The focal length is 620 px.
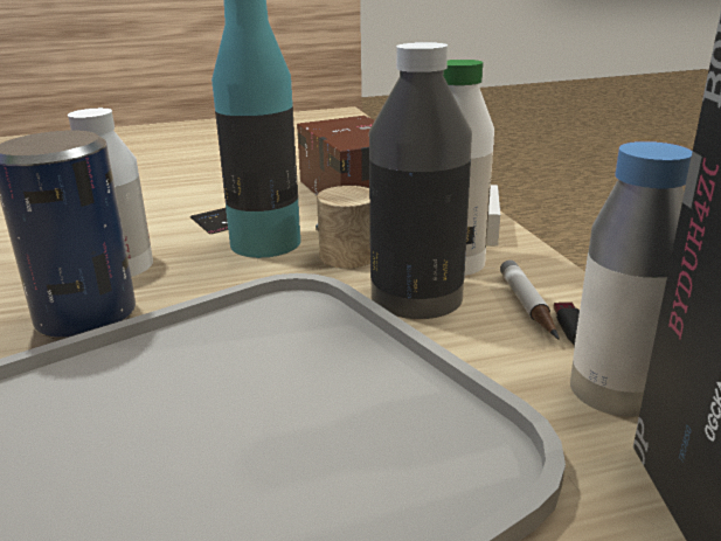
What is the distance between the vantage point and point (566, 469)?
29.3 cm

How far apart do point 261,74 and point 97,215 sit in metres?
0.156

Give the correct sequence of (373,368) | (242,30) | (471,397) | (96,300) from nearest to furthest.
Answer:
(471,397), (373,368), (96,300), (242,30)

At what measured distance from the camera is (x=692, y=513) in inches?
9.92

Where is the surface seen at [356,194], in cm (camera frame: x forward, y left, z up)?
(47.9, 0.3, 5.9)

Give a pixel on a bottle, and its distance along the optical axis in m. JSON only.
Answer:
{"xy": [628, 277], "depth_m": 0.293}

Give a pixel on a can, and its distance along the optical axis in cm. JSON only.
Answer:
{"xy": [64, 230], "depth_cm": 35.8}

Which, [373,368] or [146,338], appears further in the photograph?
[146,338]

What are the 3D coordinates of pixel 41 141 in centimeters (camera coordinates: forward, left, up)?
(36.5, 19.3, 7.7)

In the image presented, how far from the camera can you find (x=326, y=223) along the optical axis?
470mm

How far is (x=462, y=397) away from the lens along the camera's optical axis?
0.334 metres

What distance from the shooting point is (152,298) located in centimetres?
44.2

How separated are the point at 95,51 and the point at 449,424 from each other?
80.7cm

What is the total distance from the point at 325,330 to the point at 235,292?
7.3 cm

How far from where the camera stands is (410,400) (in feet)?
1.092

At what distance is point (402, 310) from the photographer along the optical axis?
0.411 metres

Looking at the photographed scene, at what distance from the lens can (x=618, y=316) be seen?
30.3 centimetres

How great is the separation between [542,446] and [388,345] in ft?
0.377

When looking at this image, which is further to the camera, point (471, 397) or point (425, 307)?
point (425, 307)

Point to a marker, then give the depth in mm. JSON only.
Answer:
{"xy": [528, 296], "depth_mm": 413}
